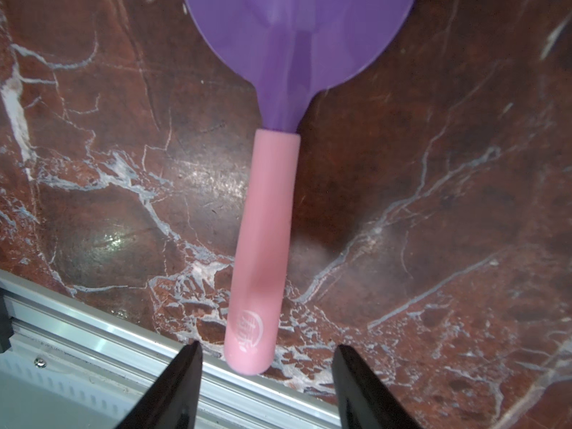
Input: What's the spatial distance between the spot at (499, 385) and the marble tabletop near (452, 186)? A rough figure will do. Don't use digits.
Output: twelve centimetres
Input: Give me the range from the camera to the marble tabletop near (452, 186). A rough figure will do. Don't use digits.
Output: ten centimetres
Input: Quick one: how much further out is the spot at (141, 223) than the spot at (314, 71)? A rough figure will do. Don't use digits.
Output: four centimetres
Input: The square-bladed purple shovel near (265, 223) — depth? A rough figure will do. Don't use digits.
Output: nine centimetres
